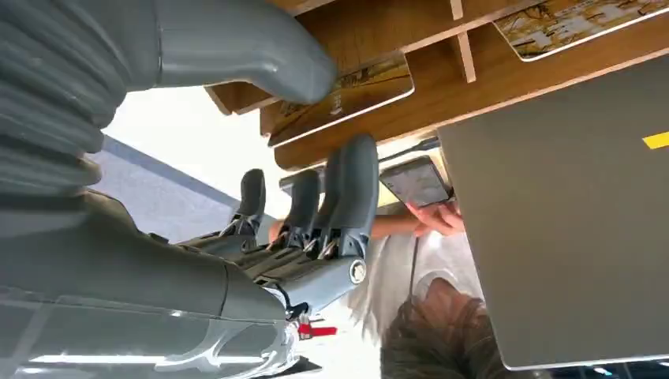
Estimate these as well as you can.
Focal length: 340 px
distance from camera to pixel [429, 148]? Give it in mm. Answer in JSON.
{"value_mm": 415}
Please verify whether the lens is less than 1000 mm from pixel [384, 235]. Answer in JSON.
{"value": true}
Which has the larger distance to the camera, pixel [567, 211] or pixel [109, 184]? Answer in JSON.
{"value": "pixel [109, 184]"}
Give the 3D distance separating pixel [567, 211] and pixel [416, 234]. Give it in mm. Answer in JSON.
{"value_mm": 371}
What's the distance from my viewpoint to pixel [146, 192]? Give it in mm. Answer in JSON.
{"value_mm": 1990}
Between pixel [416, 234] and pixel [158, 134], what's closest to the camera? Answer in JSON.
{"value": "pixel [158, 134]"}
